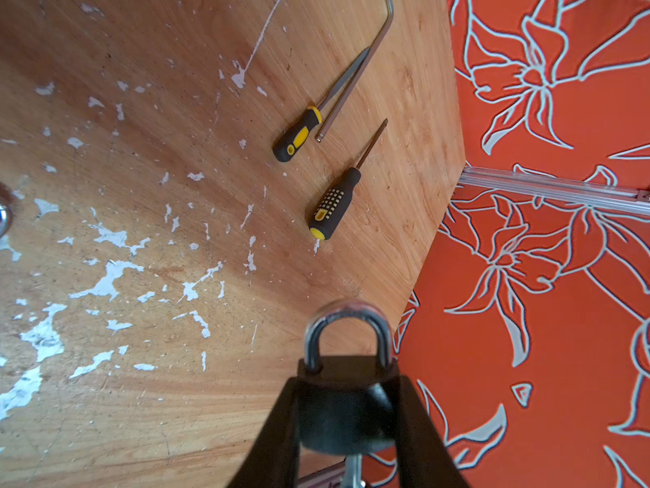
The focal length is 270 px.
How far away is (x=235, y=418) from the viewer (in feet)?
1.002

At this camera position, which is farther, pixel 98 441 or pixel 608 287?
pixel 608 287

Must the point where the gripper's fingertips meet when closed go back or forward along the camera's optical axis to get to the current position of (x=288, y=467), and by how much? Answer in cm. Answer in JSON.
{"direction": "back", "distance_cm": 2.0}

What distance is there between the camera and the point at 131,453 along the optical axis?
0.757ft

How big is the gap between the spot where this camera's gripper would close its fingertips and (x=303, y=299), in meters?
0.244

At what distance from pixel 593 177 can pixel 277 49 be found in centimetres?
71.5

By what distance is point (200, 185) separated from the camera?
0.212 metres

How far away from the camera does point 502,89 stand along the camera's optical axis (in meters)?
0.502

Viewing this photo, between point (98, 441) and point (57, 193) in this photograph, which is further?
point (98, 441)

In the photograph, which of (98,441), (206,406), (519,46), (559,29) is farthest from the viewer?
(519,46)

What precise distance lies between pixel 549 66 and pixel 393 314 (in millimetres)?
503

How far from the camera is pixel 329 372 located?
0.088 m

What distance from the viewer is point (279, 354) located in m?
0.332

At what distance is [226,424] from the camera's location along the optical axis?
29.8 centimetres

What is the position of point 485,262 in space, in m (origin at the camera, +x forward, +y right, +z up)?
(0.647, 0.397, -0.041)

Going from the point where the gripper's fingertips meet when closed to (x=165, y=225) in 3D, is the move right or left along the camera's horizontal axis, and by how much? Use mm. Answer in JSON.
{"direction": "left", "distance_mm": 119}

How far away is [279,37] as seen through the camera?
224mm

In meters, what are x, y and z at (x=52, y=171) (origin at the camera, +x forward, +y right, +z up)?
(0.155, -0.143, 0.036)

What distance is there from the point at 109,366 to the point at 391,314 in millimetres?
465

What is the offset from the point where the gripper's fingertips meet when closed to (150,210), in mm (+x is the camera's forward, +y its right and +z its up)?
(98, -123, 69)

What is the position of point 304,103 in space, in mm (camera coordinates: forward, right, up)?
(261, -19, 126)

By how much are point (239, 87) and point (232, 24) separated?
0.038m

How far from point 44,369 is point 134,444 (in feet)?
0.314

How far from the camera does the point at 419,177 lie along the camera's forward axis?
0.498m

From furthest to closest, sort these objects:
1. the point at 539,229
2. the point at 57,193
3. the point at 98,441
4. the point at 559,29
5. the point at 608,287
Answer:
the point at 539,229, the point at 608,287, the point at 559,29, the point at 98,441, the point at 57,193

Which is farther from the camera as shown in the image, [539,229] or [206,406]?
[539,229]

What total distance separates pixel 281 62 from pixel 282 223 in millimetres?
135
